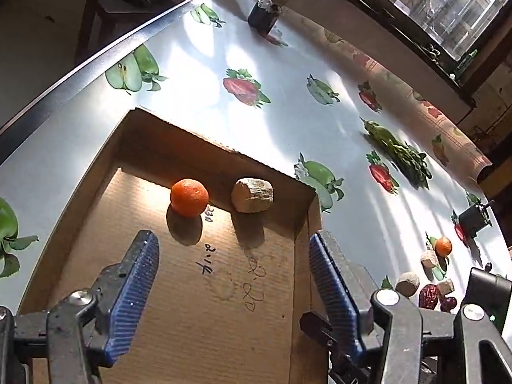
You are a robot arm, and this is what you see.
Looking through the camera, the small round orange citrus fruit seen at x=189, y=197 is about 0.247 m away.
For the pale beige rough-cut chunk seen at x=252, y=195, the width is 0.039 m.
The small round orange citrus fruit seen at x=189, y=197 and the pale beige rough-cut chunk seen at x=252, y=195 are 0.058 m apart.
